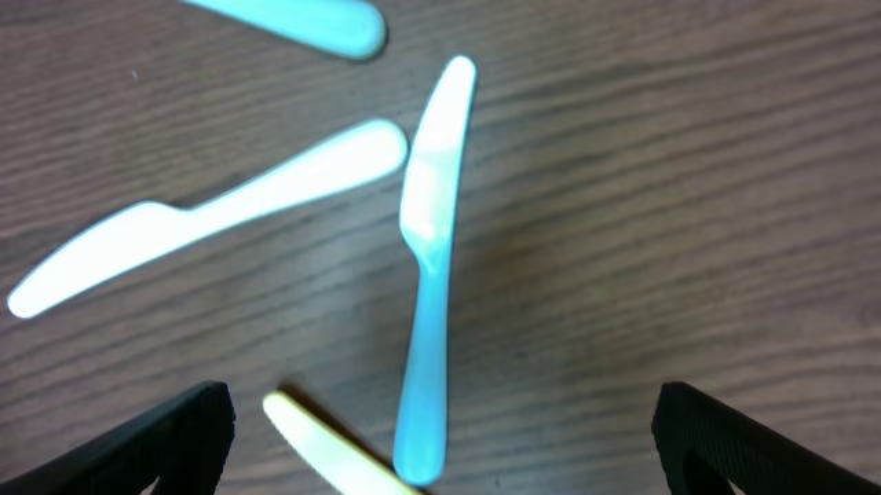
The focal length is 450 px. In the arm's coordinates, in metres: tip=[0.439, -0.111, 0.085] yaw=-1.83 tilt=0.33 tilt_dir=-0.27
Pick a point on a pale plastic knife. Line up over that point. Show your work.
Pale plastic knife: pixel (152, 228)
Going straight down, the gripper lands at: (436, 308)
Offset right in the picture ≈ -0.119 m
Offset up in the picture ≈ 0.033 m
Picture right, in the arm's axes = (cos(yaw), sin(yaw)) = (cos(-1.83), sin(-1.83)) = (-0.256, -0.967)
Picture up, in the arm's axes = (-sin(yaw), cos(yaw)) = (0.967, -0.256)
Move = offset right · picture right + offset up · picture up = -0.119 · (-0.256, -0.967) + 0.033 · (0.967, -0.256) = (0.062, 0.107) m
Target = tip + move = (0.439, -0.111) + (0.062, 0.107) = (0.501, -0.004) m
Length of the move = √(0.062² + 0.107²) = 0.124 m
Lined up before moving (within 0.02 m)? 0.124 ≥ 0.02, so no
